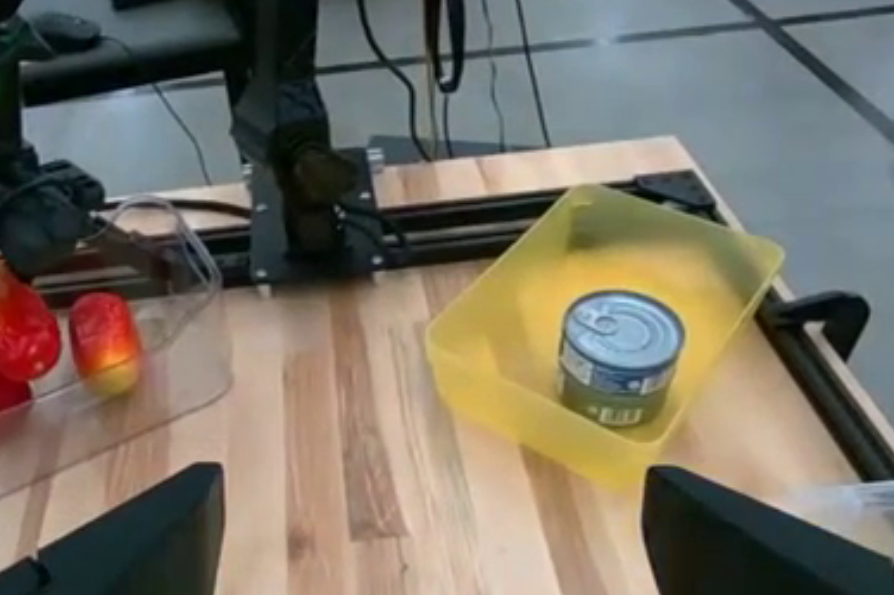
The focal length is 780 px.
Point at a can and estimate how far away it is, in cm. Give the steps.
Location: (624, 332)
Endpoints: (562, 341), (673, 375)
Span in pixels = √((673 − 562)² + (375 − 341)²) = 116 px
Actual span ≈ 8.1 cm
Distance = focal length × actual span ÷ span in pixels = 780 × 8.1 ÷ 116 = 54.5 cm
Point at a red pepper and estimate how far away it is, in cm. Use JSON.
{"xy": [10, 324], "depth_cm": 56.2}
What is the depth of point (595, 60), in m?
2.900
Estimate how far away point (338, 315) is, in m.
0.697
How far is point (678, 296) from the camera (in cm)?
67.9
